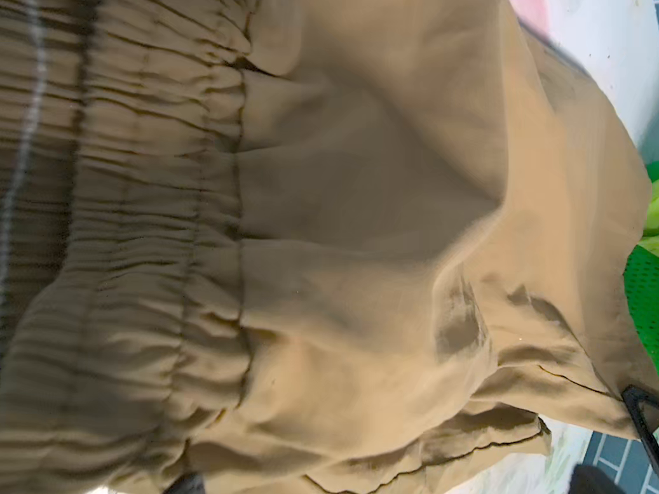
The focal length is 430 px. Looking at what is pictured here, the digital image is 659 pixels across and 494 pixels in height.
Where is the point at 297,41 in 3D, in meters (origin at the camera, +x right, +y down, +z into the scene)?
(-0.010, -0.066, 0.147)

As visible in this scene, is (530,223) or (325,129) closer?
(325,129)

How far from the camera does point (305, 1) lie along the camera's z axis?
0.506ft

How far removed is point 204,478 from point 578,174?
32.5 cm

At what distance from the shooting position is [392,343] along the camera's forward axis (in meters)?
0.135

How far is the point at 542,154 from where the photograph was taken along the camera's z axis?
270 mm

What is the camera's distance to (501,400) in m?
0.340

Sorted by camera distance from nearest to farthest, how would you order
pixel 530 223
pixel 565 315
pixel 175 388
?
1. pixel 175 388
2. pixel 530 223
3. pixel 565 315

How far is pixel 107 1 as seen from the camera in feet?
0.363

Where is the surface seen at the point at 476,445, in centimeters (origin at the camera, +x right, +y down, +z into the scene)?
(11.9, 14.9, 33.4)

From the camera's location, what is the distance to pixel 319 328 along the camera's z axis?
127mm

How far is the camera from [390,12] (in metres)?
0.168

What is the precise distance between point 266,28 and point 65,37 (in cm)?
5.2

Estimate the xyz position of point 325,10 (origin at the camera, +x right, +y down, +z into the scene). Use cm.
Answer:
(-0.1, -8.2, 15.8)

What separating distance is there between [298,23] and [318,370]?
4.22 inches

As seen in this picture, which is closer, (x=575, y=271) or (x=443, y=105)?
(x=443, y=105)

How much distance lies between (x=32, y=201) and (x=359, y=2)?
0.402 ft

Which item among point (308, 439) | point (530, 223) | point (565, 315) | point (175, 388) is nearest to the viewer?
point (175, 388)

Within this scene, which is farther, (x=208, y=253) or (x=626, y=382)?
(x=626, y=382)

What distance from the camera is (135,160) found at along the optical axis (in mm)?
125

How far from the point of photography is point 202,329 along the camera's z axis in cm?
11.9

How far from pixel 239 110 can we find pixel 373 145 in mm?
50

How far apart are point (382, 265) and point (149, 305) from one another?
2.58 inches
